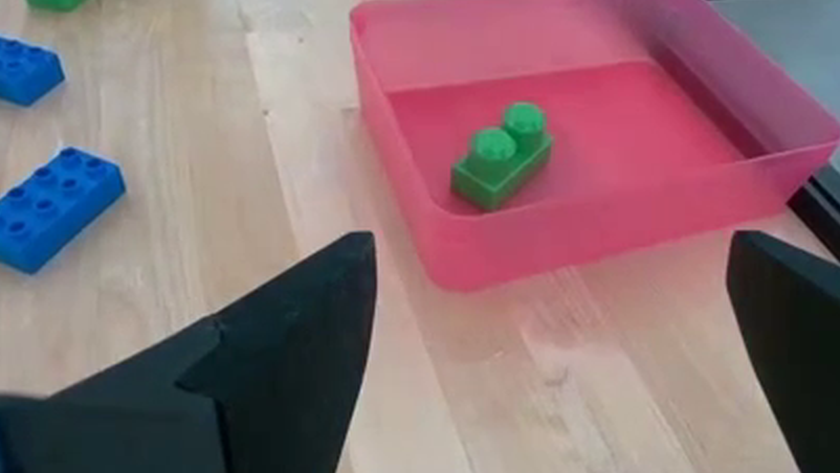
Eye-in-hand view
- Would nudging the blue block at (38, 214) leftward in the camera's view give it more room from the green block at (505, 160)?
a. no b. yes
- b
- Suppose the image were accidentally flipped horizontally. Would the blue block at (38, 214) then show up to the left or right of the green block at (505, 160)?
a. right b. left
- a
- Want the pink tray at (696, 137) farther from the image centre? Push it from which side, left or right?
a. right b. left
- b
